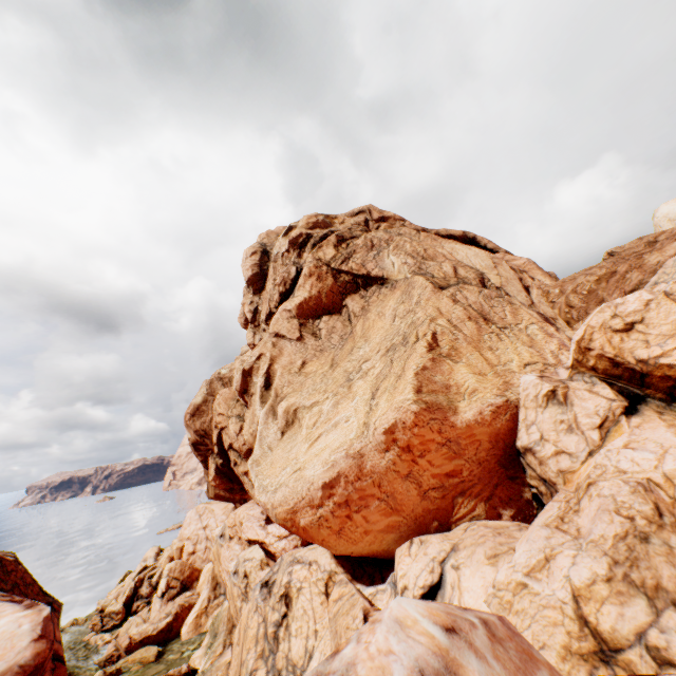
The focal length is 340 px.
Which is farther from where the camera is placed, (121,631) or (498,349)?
(121,631)

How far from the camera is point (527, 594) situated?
302 inches

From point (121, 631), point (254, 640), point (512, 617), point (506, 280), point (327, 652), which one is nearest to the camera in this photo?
point (512, 617)

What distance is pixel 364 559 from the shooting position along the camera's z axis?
14.6 metres

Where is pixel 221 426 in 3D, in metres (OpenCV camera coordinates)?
(-8.02, 6.06, 23.22)

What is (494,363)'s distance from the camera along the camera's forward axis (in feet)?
51.2

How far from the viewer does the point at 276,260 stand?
25.2m

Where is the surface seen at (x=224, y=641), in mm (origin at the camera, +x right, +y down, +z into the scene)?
(-8887, 23766, 26453)

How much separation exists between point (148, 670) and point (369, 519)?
103 ft

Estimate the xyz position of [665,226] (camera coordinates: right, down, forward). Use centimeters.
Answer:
(2922, -993, 3011)

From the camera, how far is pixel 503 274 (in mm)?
23109

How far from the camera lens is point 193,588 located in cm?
3841

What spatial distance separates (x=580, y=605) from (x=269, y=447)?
39.9 ft

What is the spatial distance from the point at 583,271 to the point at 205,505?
4981cm

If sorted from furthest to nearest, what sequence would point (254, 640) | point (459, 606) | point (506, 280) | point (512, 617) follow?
point (506, 280) → point (254, 640) → point (512, 617) → point (459, 606)

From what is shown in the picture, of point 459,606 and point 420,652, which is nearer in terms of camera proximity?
point 420,652

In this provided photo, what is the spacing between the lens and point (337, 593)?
13.1 meters

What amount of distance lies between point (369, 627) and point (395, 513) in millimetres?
9919

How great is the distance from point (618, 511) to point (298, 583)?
12.1m

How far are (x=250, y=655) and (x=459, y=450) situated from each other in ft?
37.9

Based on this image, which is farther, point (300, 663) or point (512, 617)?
point (300, 663)

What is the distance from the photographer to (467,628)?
4156 mm

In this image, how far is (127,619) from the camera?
3888 centimetres
